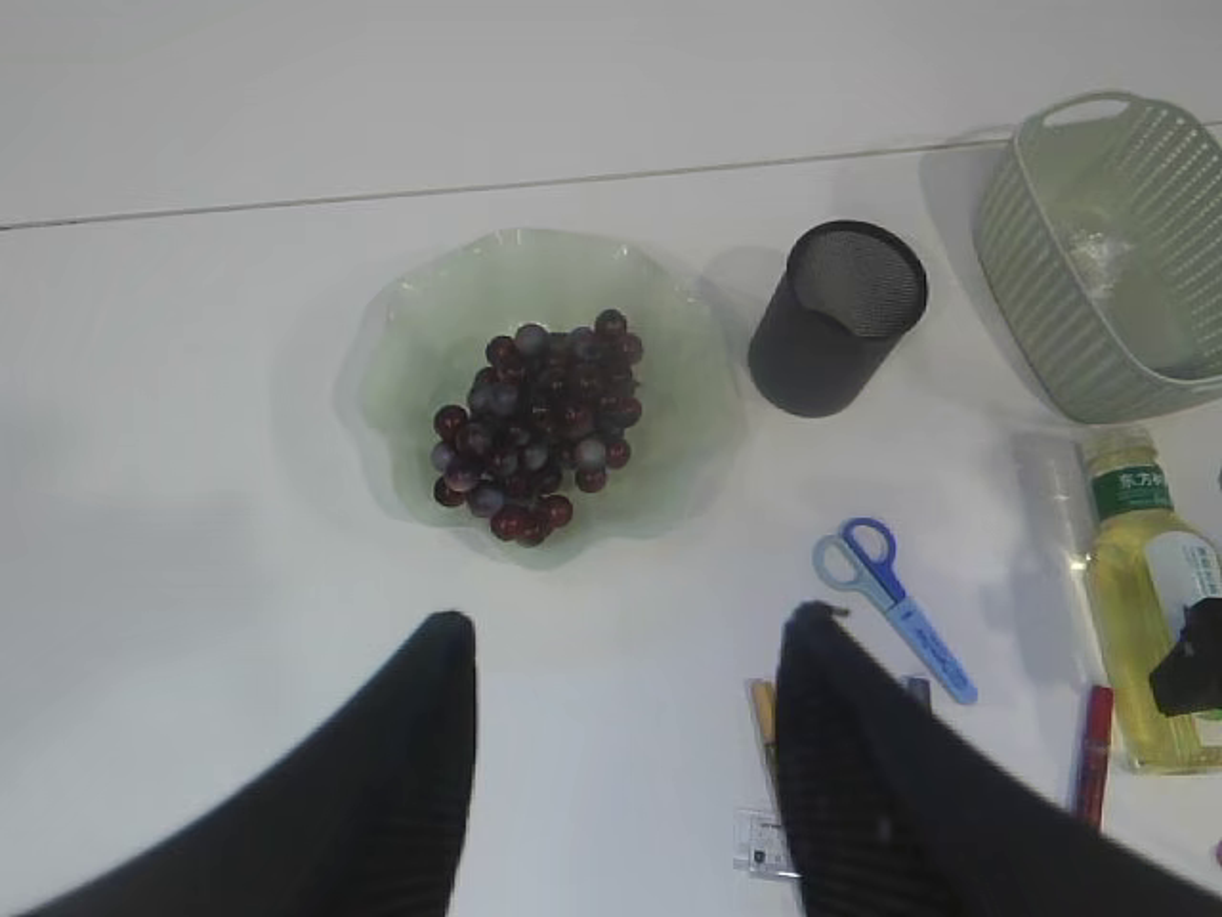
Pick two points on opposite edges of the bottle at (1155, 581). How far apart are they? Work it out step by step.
Physical span ≈ 20.1 cm
Edge pixels: (1149, 433), (1163, 773)
Span in pixels = √((1163 − 1149)² + (773 − 433)²) = 340 px
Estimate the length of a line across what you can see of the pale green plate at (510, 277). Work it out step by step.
Physical span ≈ 21.1 cm
Edge pixels: (386, 442), (720, 339)
Span in pixels = √((720 − 386)² + (442 − 339)²) = 350 px
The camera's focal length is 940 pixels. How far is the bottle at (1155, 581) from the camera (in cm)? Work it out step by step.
Depth = focal length × physical span / span in pixels = 940 × 20.1 / 340 = 55.6 cm
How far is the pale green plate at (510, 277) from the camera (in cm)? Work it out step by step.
Depth = focal length × physical span / span in pixels = 940 × 21.1 / 350 = 56.7 cm
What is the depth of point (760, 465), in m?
0.604
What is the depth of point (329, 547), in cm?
55.0
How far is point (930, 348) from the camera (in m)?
0.657
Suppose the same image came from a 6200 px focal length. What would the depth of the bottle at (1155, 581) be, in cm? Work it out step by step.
Depth = focal length × physical span / span in pixels = 6200 × 20.1 / 340 = 366.5 cm
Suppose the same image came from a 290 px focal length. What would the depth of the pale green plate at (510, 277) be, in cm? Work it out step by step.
Depth = focal length × physical span / span in pixels = 290 × 21.1 / 350 = 17.5 cm
